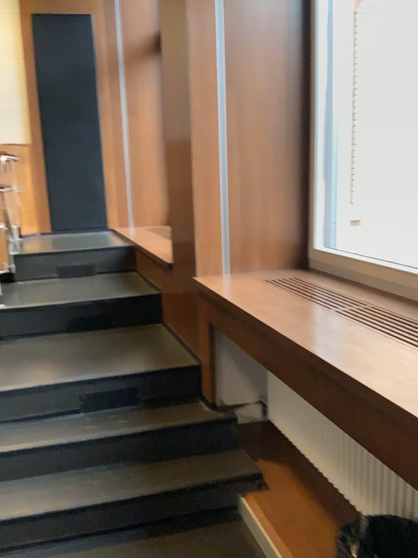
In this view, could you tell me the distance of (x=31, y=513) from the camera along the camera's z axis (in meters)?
2.43

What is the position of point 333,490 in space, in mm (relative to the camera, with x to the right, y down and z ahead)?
(533, 907, 2581)

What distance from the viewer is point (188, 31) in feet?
10.5

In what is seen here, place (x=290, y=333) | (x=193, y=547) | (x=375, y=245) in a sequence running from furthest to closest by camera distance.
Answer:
(x=375, y=245) → (x=193, y=547) → (x=290, y=333)

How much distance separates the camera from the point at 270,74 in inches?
120

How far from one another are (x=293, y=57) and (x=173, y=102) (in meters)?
0.83

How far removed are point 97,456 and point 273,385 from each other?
1.02m

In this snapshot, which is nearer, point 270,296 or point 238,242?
point 270,296

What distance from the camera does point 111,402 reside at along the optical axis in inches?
122

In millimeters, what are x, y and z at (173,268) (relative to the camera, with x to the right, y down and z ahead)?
(-230, -68, 3951)

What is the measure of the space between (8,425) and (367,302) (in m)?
1.78

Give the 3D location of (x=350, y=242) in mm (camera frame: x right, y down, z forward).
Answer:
(758, -193, 3286)

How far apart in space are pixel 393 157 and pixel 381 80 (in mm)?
389

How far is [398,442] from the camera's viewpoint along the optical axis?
1436mm

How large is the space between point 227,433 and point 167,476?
0.42 metres

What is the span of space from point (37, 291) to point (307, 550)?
265 cm

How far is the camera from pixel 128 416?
3.03 m

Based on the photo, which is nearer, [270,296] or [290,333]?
[290,333]

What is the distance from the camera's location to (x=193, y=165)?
10.3 ft

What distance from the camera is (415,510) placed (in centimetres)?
200

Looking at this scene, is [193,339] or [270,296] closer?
[270,296]

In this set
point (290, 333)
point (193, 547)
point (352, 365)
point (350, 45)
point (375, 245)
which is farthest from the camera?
point (375, 245)

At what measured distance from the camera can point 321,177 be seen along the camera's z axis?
3177mm
